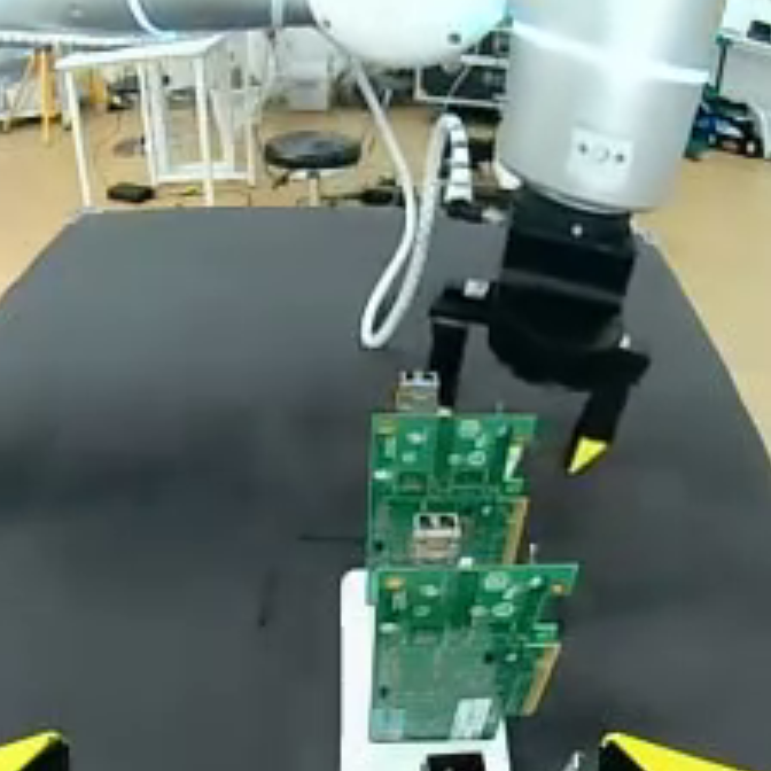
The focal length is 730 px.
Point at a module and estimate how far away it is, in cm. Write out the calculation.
Pixel: (462, 635)
Opposite edges: (376, 652), (555, 652)
Size in pixels = 555 - 376 = 179 px
True size ~ 6.6 cm
Distance = focal length * true size / size in pixels = 730 * 6.6 / 179 = 26.9 cm
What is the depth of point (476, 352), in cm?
56.9
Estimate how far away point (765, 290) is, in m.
2.246
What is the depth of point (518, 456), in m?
0.290
